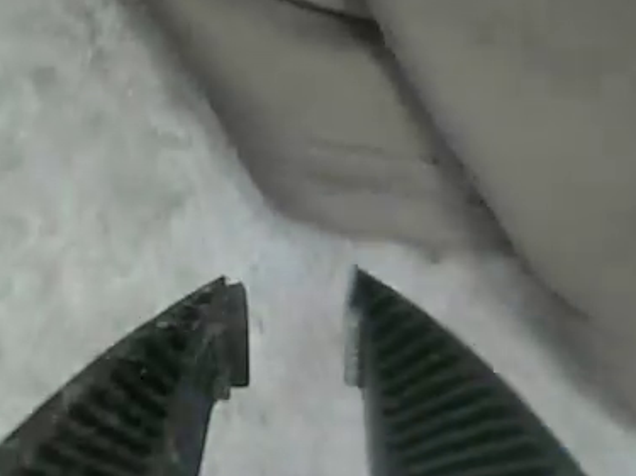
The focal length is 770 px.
Depth reading at point (x=501, y=246)?
=> 16.5 centimeters
dist the shirt at (x=577, y=107) to point (x=596, y=138)?
=> 0.7 centimeters
Find the distance between the shirt at (x=577, y=107) and the camera.
=> 14.7 centimeters
Say how far point (x=482, y=212) is from point (x=70, y=238).
=> 8.4 centimeters
Say the depth of point (x=367, y=197).
=> 15.7 centimeters
